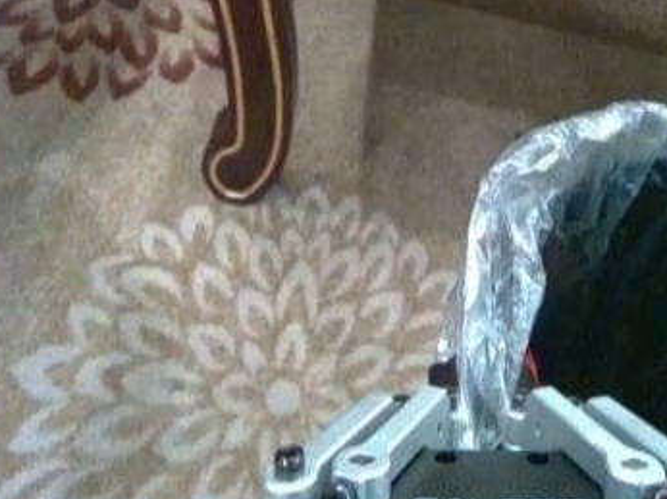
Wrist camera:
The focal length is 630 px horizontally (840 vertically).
**Question:** Estimate the true distance between the point at (14, 370) and the point at (49, 357). Tell me briefly.
**Answer:** About 1.0 inches apart.

**Question:** Depth of the point at (222, 253) from the viewer? Answer in a sentence.
**Answer:** It's about 27.3 inches away.

**Question:** How far is the point at (197, 340) from where the picture was taken? Tell me briefly.
**Answer:** Estimated at 25.0 inches.

